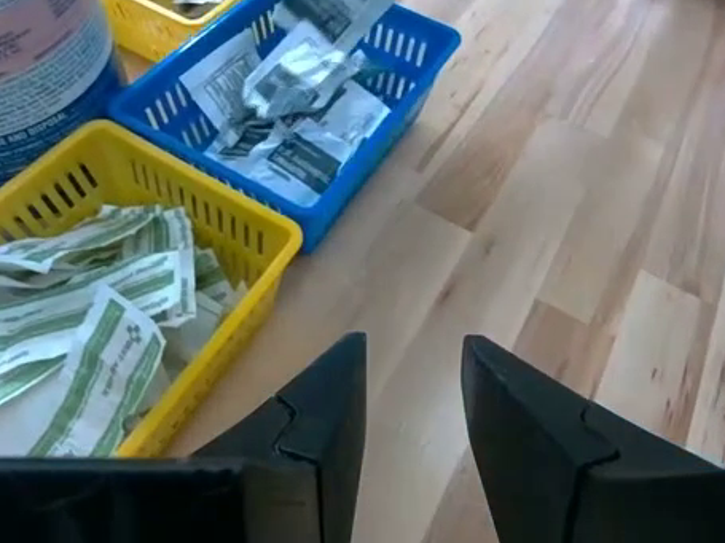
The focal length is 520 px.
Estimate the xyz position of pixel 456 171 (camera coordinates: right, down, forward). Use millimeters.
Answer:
(56, -60, 307)

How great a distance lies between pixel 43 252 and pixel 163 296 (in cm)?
4.1

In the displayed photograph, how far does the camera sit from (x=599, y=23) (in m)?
0.399

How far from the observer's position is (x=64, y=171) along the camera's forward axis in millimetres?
222

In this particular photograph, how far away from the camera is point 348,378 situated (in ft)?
0.272

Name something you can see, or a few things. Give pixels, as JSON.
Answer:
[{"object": "yellow bin", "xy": [203, 249]}]

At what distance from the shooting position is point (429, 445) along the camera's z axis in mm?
224

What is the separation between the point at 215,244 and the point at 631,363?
0.686 feet

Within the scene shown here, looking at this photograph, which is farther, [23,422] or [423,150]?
[423,150]

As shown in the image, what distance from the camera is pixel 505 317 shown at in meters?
0.259

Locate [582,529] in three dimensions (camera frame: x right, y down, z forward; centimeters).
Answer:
(2.6, 3.0, 5.9)

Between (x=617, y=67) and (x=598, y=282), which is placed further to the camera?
(x=617, y=67)

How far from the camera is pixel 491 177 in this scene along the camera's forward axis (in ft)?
1.007

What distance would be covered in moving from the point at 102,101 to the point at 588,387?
10.20 inches

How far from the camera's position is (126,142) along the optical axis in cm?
22.5

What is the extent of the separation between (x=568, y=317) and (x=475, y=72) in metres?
0.189

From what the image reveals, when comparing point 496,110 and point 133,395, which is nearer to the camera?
point 133,395

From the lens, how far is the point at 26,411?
0.168 metres
